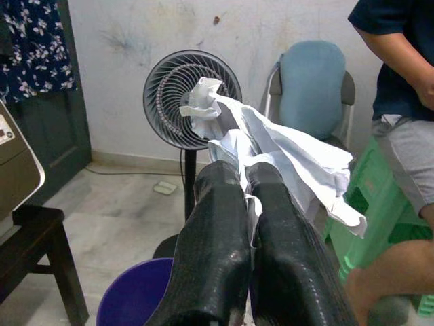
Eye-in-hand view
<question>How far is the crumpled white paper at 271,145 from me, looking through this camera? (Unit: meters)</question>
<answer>Its depth is about 0.118 meters.</answer>
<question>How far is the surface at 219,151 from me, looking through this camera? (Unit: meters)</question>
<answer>Its depth is about 0.117 meters.</answer>
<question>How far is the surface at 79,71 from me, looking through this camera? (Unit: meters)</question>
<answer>Its depth is about 1.456 meters.</answer>
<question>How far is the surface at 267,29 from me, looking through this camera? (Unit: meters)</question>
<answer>Its depth is about 1.319 meters.</answer>
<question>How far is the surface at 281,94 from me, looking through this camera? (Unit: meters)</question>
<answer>Its depth is about 1.328 meters.</answer>
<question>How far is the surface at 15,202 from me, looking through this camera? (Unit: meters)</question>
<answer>Its depth is about 0.531 meters.</answer>
